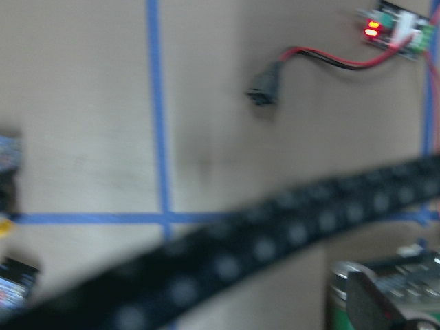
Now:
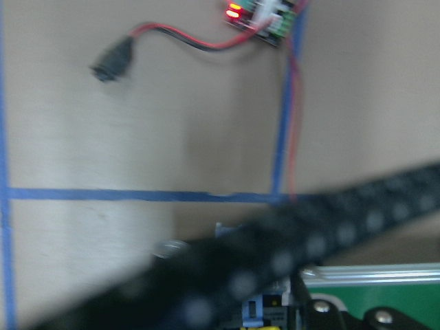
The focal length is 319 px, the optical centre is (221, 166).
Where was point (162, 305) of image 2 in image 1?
on the gripper
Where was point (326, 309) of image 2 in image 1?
on the gripper
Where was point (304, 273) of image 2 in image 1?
out of view
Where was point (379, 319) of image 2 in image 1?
on the gripper
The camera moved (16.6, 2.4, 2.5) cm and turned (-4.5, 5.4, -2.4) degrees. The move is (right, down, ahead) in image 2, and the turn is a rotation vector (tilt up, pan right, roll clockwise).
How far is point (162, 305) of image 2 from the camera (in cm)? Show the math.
Same point in image 1: it moves with the camera, so can't triangulate
Depth by eye ≈ 9.7 cm
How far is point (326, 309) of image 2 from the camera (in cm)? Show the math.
Same point in image 1: it moves with the camera, so can't triangulate
Depth by eye ≈ 10.9 cm
